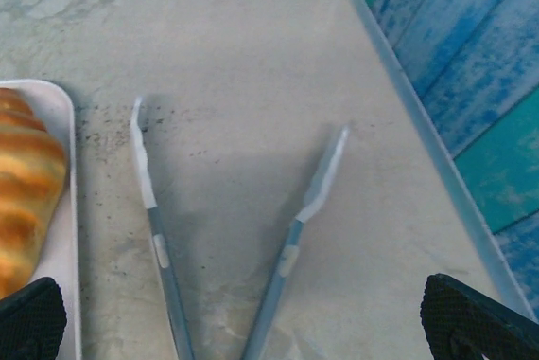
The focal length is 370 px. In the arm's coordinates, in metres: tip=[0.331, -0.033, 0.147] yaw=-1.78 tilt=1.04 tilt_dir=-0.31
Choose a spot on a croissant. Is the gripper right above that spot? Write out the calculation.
Croissant: pixel (0, 164)
Where the gripper would land: (204, 351)
Gap right in the picture ≈ -0.122 m
Gap up in the picture ≈ 0.087 m
Picture right, in the arm's axes = (cos(yaw), sin(yaw)) = (cos(-1.78), sin(-1.78)) = (-0.208, -0.978)
Picture up, in the arm's axes = (-sin(yaw), cos(yaw)) = (0.978, -0.208)
Move = gap right × picture right + gap up × picture up = -0.122 × (-0.208, -0.978) + 0.087 × (0.978, -0.208) = (0.110, 0.101) m
Goal = tip + move = (0.331, -0.033) + (0.110, 0.101) = (0.441, 0.068) m
Distance to move = √(0.110² + 0.101²) = 0.149 m
Lined up (within 0.02 m)? 0.149 ≥ 0.02, so no
